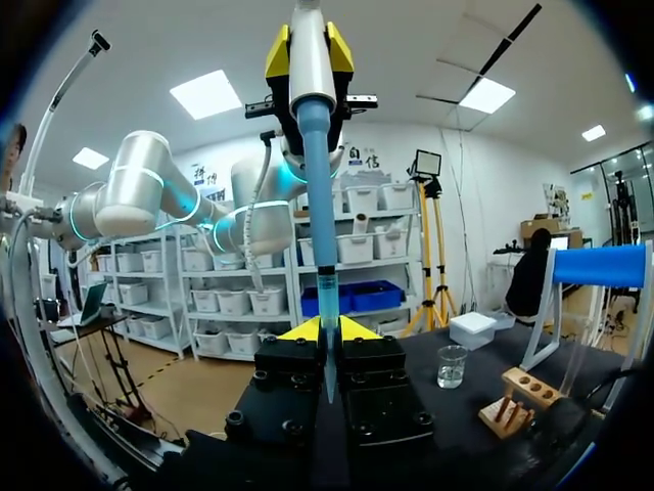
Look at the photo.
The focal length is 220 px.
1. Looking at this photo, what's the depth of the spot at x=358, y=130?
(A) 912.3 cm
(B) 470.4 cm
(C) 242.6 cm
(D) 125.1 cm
(C)
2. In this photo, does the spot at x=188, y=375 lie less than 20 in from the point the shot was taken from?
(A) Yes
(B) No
(B)
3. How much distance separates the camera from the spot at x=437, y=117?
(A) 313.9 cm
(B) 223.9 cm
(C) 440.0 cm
(B)
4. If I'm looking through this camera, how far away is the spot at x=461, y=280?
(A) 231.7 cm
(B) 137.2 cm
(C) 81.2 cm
(A)
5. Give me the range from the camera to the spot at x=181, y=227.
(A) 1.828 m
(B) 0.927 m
(A)
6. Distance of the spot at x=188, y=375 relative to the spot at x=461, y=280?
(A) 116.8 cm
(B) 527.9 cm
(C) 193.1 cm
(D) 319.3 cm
(D)
